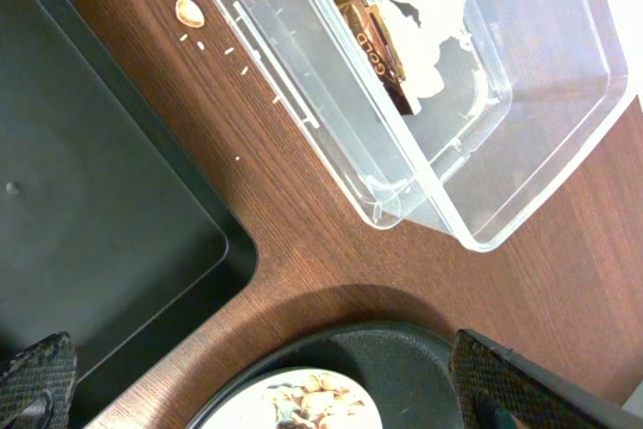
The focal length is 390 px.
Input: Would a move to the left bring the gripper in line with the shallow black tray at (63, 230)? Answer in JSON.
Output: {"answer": true}
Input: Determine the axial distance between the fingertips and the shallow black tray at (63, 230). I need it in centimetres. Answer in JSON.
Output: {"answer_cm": 14.8}
